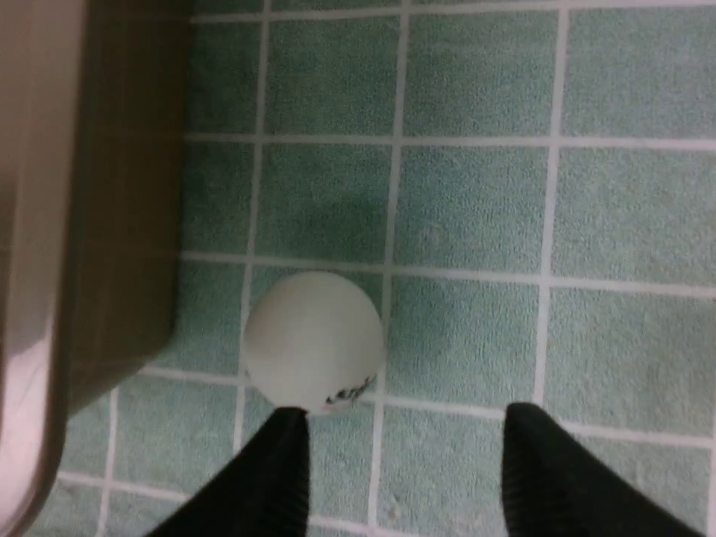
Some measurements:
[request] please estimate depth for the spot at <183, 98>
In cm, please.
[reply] ~23.1 cm
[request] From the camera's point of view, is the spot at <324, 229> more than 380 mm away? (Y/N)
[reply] N
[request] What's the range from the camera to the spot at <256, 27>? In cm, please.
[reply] ~22.6 cm
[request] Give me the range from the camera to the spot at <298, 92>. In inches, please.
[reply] ~8.7 in
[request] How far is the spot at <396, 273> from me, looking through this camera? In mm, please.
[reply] ~212 mm
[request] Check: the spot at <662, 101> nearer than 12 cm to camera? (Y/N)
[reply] N
